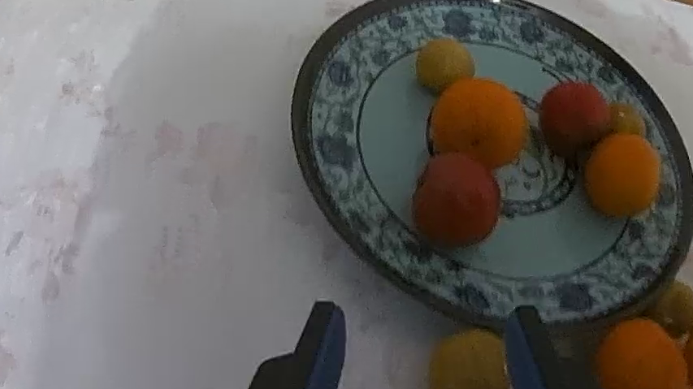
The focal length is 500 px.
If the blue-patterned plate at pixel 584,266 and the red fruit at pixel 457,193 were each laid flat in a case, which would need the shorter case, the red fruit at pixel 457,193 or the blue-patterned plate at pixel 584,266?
the red fruit
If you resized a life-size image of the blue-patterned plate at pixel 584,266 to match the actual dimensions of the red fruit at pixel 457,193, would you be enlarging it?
no
